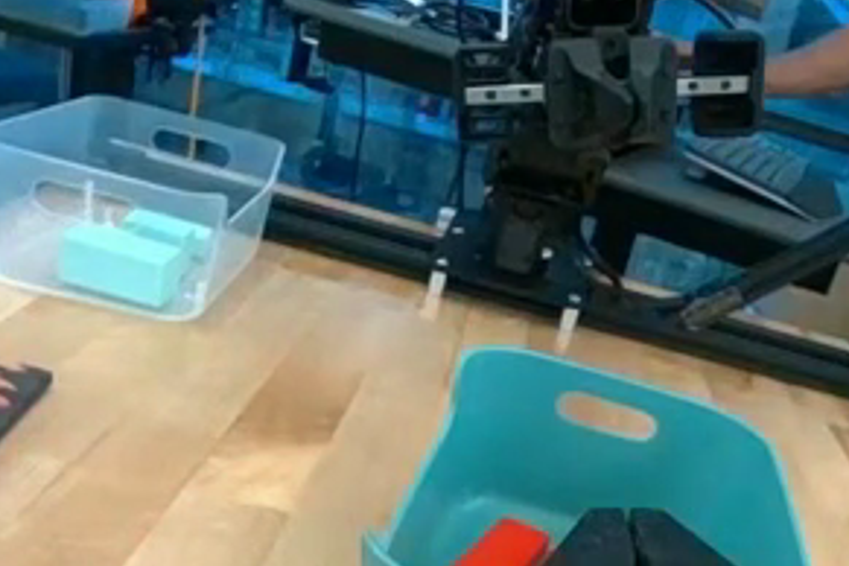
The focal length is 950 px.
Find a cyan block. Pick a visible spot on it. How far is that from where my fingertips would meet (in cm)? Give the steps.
Where the fingertips would meet: pixel (627, 553), depth ≈ 11.0 cm
Cyan block: pixel (118, 264), depth ≈ 55.4 cm
Forward = object depth - fingertip depth = 55.4 - 11.0 = 44.4 cm
Right of the fingertips ≈ -25.9 cm
Down from the fingertips ≈ -9.2 cm
Total distance = sqrt(forward^2 + right^2 + down^2) = sqrt(44.4^2 + (-25.9)^2 + (-9.2)^2) = 52.2 cm
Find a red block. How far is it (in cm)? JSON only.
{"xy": [503, 558], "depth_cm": 40.2}
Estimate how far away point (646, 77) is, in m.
0.569
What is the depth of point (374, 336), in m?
0.644
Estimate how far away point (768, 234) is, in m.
1.072
